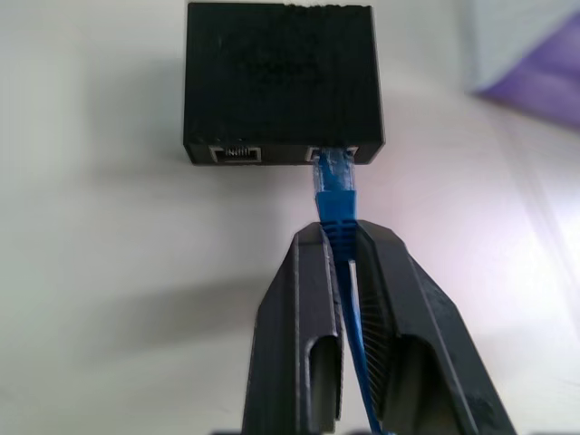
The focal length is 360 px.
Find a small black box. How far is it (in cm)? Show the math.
Position in the image: (283, 77)
Opposite edges: (186, 83), (378, 83)
Span in the image = 378 - 186 = 192 px
Physical span ≈ 5.4 cm
Distance from the camera = focal length * physical span / span in the image = 360 * 5.4 / 192 = 10.1 cm
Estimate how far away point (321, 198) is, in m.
0.097
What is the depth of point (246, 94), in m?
0.098
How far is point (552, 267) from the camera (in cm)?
14.7
